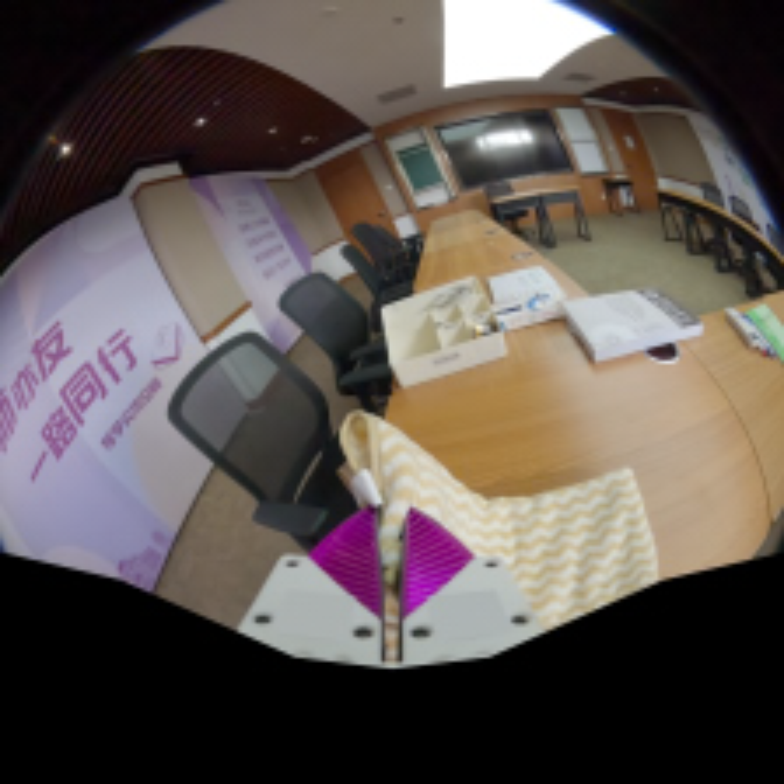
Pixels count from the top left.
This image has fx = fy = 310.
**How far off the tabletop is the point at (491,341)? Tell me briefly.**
It's 4.0cm up.

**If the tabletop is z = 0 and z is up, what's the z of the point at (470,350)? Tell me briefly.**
It's 3.5cm up.

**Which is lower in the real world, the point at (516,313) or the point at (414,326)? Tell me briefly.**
The point at (516,313) is lower.

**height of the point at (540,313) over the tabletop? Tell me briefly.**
Its height is 2.1cm.

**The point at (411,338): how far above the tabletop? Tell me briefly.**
It's 5.5cm up.

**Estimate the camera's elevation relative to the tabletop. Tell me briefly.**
It's 31.5cm up.

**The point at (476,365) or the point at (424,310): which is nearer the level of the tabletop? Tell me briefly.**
It's the point at (476,365).

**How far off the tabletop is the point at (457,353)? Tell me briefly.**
Its height is 3.7cm.

